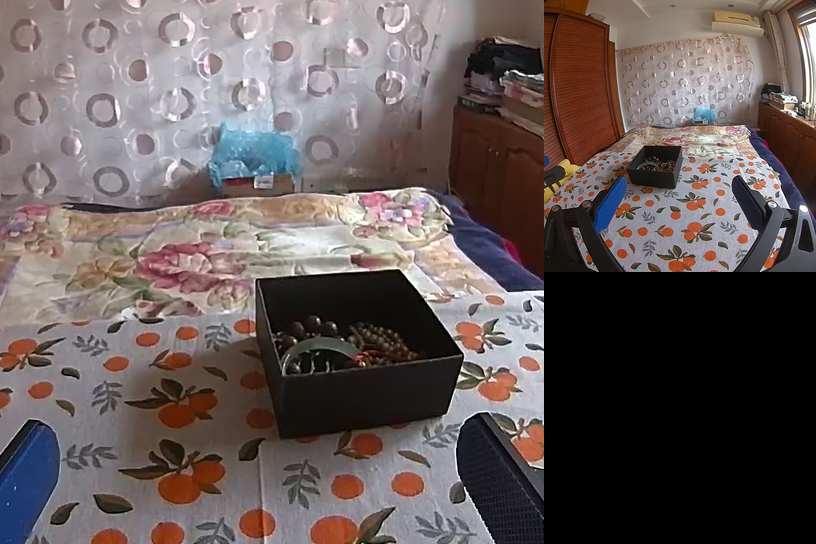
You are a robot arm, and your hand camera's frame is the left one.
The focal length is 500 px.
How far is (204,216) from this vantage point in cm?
143.9

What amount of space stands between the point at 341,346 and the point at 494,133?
192.3 centimetres

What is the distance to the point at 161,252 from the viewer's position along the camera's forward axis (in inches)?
49.81

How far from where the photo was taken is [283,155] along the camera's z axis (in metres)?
2.10

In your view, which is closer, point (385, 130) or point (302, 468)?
point (302, 468)

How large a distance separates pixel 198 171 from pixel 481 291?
1427 mm

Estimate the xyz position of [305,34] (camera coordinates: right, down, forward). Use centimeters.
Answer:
(14.8, -102.3, 196.5)

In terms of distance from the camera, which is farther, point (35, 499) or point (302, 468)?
point (302, 468)

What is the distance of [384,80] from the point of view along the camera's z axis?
2072mm

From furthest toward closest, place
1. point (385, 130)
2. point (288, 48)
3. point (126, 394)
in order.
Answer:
point (385, 130) > point (288, 48) > point (126, 394)

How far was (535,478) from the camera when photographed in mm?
78

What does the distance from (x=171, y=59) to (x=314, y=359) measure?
6.124 feet

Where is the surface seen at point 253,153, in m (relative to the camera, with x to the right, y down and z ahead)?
(-0.080, -0.510, 2.104)

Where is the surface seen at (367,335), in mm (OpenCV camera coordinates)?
(80, 53, 408)

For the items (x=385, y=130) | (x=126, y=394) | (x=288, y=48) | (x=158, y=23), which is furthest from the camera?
(x=385, y=130)

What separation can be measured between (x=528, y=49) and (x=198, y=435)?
7.459 ft

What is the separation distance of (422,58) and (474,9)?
400 mm

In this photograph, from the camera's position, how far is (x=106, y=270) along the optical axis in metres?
1.17

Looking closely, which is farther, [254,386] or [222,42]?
[222,42]

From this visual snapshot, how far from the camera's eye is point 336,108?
211.8cm

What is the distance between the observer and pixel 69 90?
1878 millimetres

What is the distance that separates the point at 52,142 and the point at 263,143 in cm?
92.1

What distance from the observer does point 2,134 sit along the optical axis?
1.89 meters
